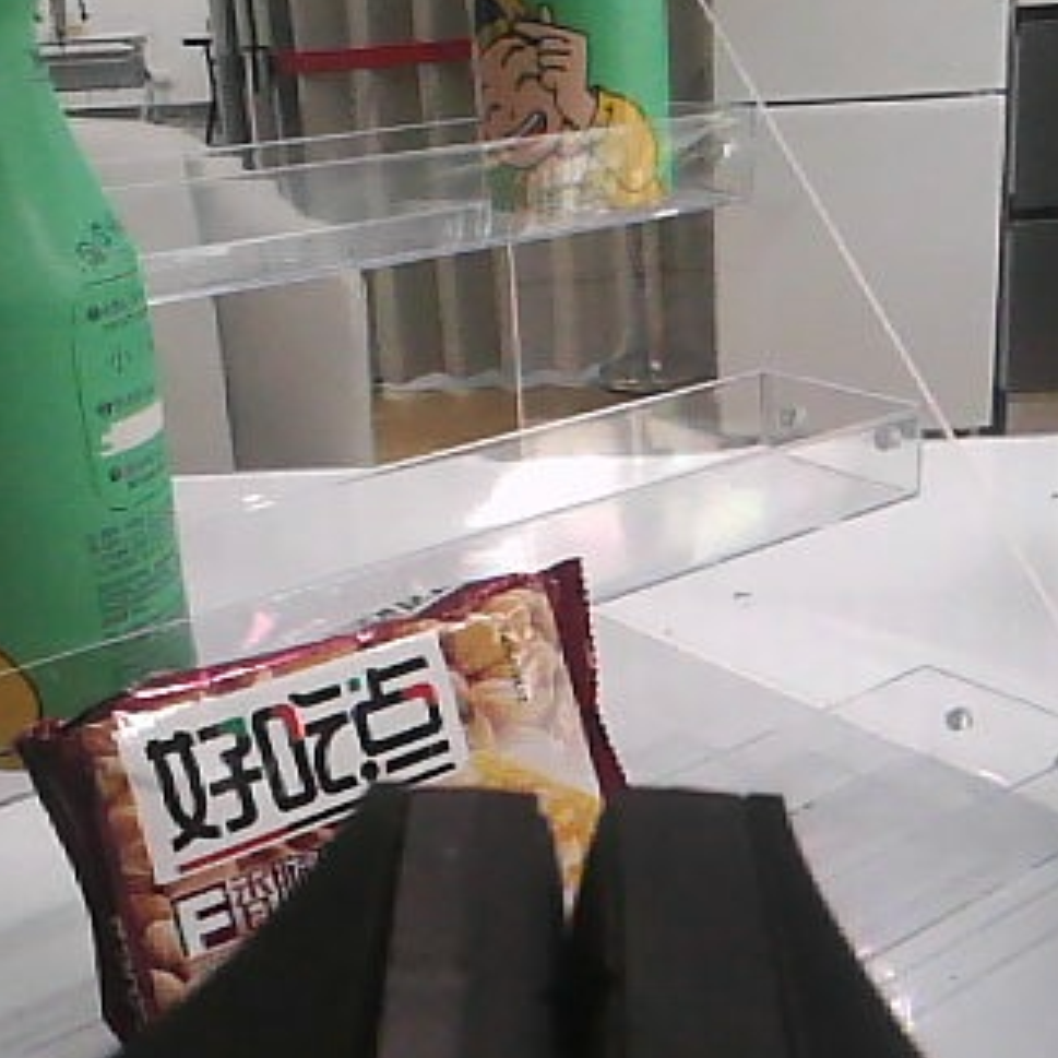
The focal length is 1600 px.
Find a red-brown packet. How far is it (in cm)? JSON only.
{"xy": [198, 791], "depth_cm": 34.4}
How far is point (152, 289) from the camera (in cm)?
42.7
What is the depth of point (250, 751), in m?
0.35
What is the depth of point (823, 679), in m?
0.63
